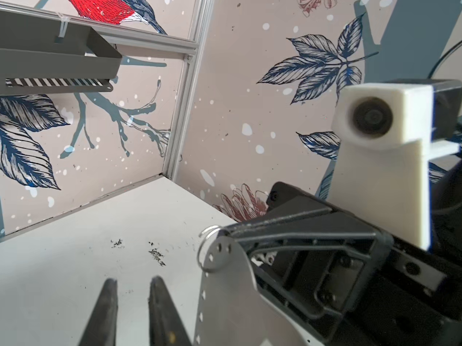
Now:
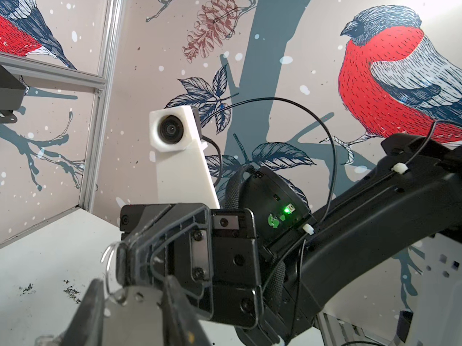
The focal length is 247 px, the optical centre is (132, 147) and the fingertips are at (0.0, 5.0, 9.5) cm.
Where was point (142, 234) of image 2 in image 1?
[255, 227]
